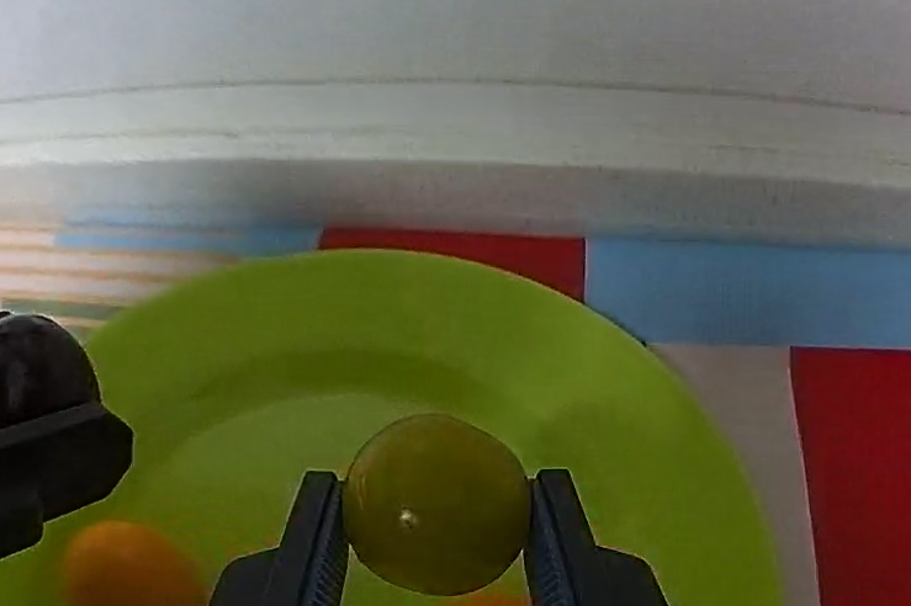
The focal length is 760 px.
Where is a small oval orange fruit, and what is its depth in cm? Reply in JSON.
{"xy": [126, 579], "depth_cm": 15.3}
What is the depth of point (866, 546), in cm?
17.3
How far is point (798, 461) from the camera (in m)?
0.20
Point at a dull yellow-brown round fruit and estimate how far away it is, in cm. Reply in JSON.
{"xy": [434, 495], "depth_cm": 10.9}
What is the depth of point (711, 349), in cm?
21.9
